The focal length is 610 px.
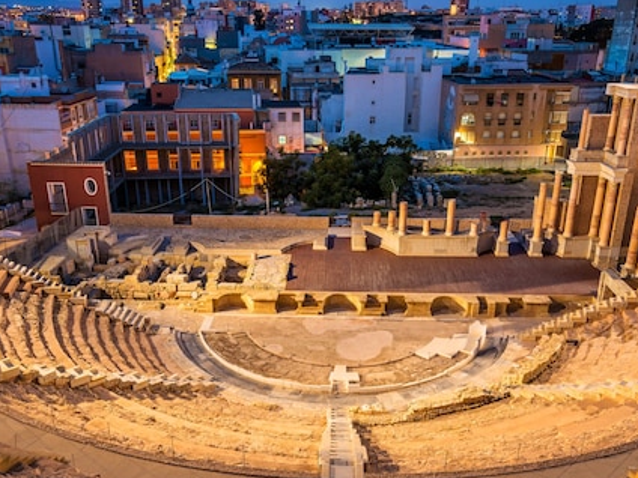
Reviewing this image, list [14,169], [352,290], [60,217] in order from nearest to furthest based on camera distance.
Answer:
[352,290] → [60,217] → [14,169]

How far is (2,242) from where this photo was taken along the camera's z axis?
29810 mm

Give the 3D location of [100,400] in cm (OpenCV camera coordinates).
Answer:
(-602, 445, 1668)

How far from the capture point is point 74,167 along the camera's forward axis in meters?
34.6

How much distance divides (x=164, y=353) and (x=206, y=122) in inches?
1228

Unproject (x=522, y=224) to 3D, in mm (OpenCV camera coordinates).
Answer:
(11406, -788, 34072)

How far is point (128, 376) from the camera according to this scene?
1864 centimetres

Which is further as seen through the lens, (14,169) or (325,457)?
(14,169)

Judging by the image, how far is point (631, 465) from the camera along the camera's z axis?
12.2 m

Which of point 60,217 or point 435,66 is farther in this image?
point 435,66

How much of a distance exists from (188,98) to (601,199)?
35026mm

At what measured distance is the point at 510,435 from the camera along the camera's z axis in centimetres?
1512

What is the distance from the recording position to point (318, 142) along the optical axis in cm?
5999

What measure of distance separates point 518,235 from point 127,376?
73.0 feet

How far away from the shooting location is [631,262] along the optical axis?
27.7 m

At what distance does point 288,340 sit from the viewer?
2414 cm

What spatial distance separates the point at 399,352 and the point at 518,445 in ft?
29.9

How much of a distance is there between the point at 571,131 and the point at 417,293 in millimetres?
45005

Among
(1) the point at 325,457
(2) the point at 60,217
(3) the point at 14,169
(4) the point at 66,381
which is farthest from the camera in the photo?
(3) the point at 14,169

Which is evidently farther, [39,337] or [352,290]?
[352,290]

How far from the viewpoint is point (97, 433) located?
14.3 m

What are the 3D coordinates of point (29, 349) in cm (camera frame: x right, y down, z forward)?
(-907, 347, 1906)

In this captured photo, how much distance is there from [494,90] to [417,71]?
32.1ft
